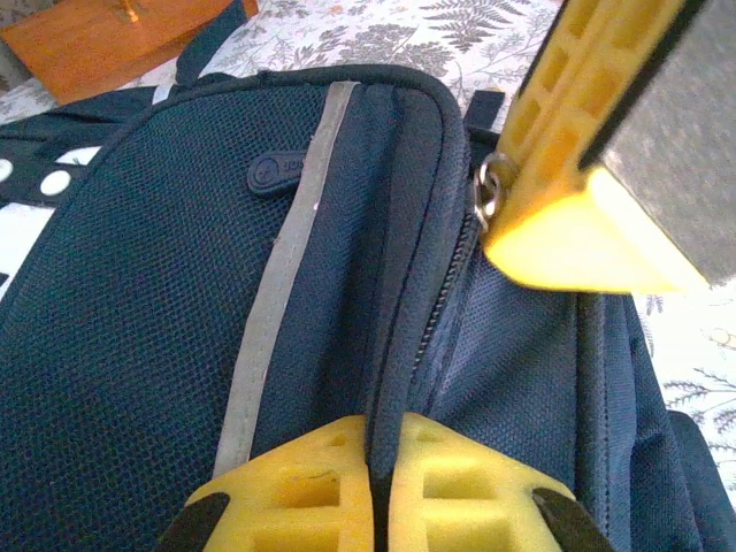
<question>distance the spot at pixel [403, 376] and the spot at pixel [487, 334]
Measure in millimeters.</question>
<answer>36mm</answer>
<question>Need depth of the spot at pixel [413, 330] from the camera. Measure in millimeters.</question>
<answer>81mm</answer>
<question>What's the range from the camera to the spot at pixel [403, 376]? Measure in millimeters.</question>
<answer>76mm</answer>
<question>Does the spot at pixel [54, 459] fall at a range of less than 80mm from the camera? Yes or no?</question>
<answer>no</answer>
